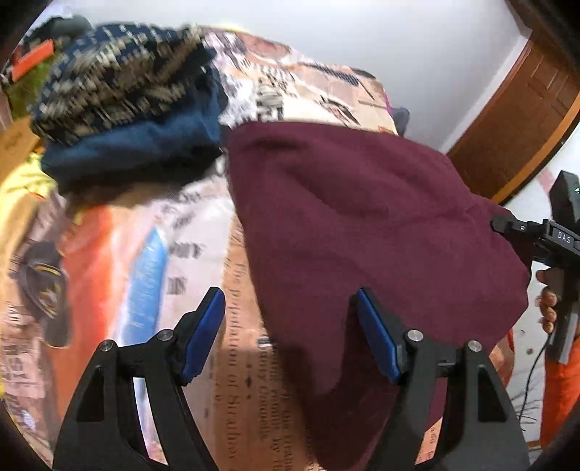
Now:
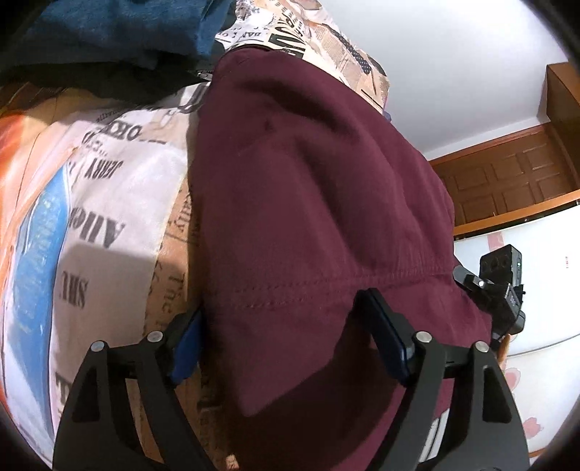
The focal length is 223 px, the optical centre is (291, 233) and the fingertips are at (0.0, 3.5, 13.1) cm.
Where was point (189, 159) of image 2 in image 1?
[232, 200]
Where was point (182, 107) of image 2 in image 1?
[217, 173]
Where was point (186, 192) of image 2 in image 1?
[237, 220]
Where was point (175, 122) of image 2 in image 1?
[217, 182]
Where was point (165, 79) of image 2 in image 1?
[200, 159]
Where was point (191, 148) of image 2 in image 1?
[232, 194]
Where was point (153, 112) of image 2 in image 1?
[201, 181]
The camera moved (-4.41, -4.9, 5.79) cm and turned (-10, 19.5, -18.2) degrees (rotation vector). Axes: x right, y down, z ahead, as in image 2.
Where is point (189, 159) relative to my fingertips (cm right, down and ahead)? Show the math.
In image 1: (232, 200)
Lens distortion: too large to triangulate
Depth ≈ 11.6 cm
Right of the camera ≈ -6.0 cm
Down from the camera ≈ -4.3 cm
Offset = (right, down, depth) − fingertips = (-6.0, -4.3, 11.6) − (0.0, 3.5, 13.1) = (-6.0, -7.8, -1.5) cm
Between the fingers? no
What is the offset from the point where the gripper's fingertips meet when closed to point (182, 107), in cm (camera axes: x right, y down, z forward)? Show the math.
In image 1: (217, 173)
Lens distortion: too large to triangulate
Depth ≈ 12.7 cm
Right of the camera ≈ -7.8 cm
Down from the camera ≈ -9.1 cm
Offset = (right, down, depth) − fingertips = (-7.8, -9.1, 12.7) − (0.0, 3.5, 13.1) = (-7.8, -12.6, -0.4) cm
Between the fingers? no
